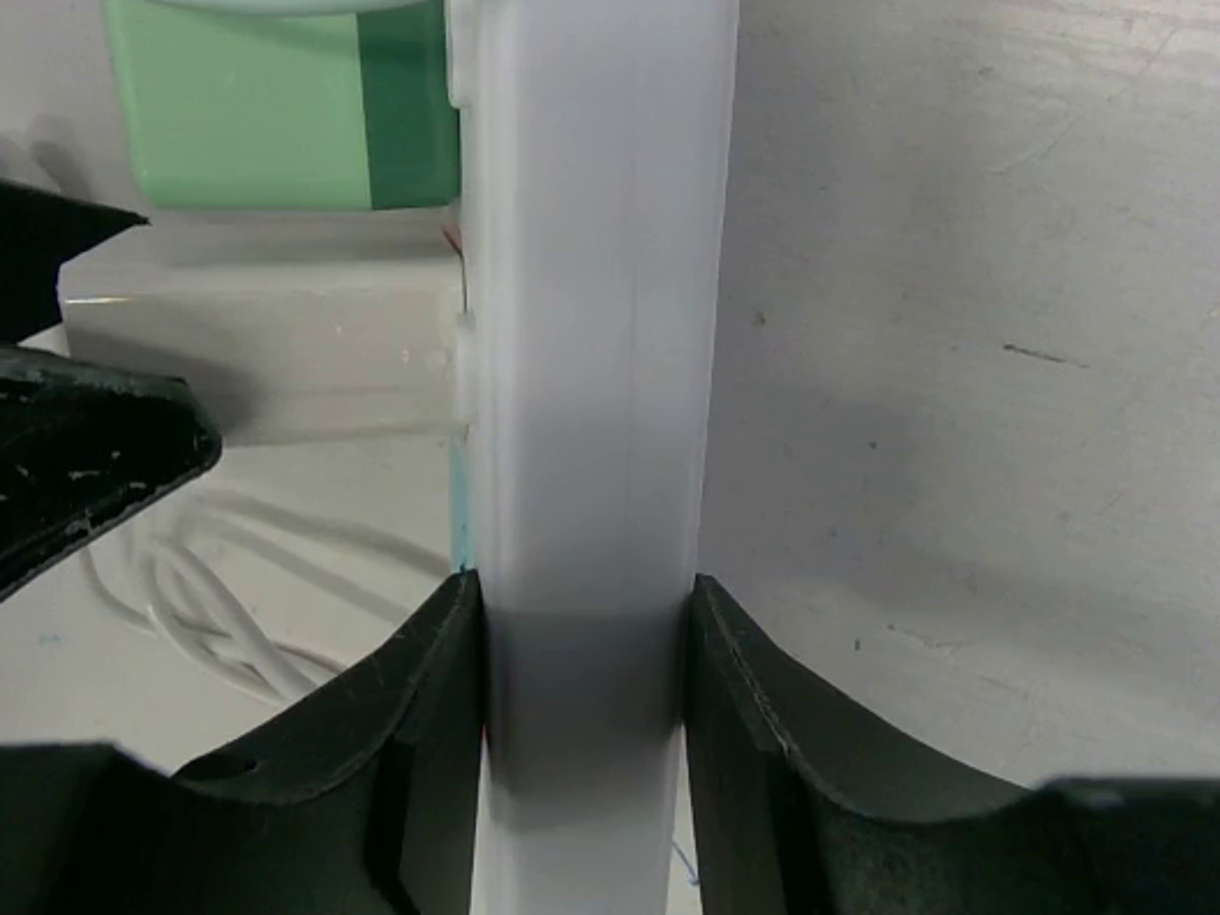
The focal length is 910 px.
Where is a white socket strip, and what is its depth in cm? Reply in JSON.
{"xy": [590, 336], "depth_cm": 11.3}
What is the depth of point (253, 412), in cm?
13.1
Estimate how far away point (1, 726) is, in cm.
39.2
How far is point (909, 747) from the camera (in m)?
0.084
